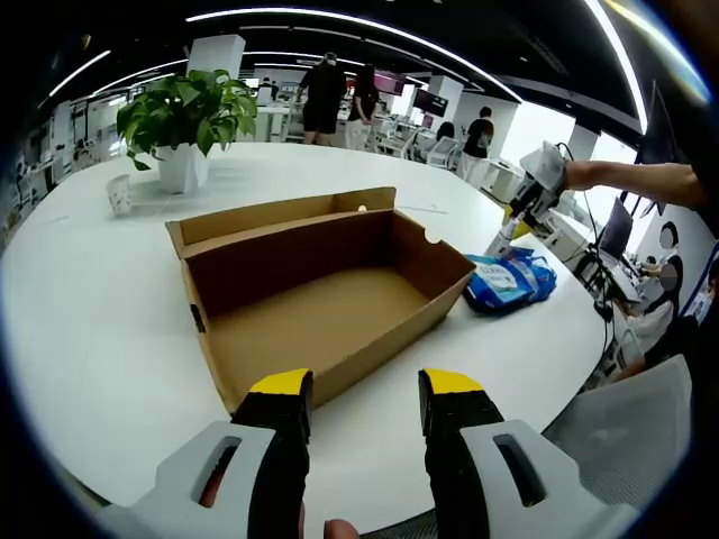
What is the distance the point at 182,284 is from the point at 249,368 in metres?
0.160

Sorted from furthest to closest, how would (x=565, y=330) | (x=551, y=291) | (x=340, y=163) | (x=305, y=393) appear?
(x=340, y=163) > (x=551, y=291) > (x=565, y=330) > (x=305, y=393)

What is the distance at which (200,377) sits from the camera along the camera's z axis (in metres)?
0.171

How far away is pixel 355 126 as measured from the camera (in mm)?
2465

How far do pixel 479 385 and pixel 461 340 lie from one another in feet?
0.745

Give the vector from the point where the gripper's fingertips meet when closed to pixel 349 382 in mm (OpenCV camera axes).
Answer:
(-14, 54, 75)

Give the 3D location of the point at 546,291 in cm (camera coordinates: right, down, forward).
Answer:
(39.0, 5.2, 41.2)

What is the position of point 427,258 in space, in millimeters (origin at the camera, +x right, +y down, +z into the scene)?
(82, -13, 323)

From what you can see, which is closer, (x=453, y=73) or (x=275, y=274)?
(x=275, y=274)

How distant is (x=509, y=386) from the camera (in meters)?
0.245

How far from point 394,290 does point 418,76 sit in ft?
25.847

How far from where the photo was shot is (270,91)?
3.776 metres

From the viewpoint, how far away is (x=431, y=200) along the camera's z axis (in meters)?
0.707

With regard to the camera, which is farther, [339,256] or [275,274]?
[339,256]

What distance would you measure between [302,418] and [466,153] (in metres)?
4.079

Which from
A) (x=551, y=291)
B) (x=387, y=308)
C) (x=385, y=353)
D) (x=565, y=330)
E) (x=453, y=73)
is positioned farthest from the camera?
(x=453, y=73)

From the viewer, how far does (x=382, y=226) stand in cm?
35.0

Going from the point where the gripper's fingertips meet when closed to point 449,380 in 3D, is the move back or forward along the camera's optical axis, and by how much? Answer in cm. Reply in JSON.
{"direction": "back", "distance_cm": 3.0}

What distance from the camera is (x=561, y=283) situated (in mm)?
526

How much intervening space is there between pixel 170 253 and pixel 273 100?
210.83 inches

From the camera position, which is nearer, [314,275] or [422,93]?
[314,275]

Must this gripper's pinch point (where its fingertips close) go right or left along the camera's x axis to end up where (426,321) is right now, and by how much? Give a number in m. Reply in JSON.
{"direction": "right", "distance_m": 0.065}

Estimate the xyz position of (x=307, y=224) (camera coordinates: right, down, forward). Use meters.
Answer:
(-0.070, -0.050, 0.261)

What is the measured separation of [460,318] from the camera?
328 millimetres

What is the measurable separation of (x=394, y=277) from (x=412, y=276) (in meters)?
0.028

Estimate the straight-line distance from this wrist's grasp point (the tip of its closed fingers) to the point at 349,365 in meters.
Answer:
0.050

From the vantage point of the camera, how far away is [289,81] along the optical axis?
4440 millimetres
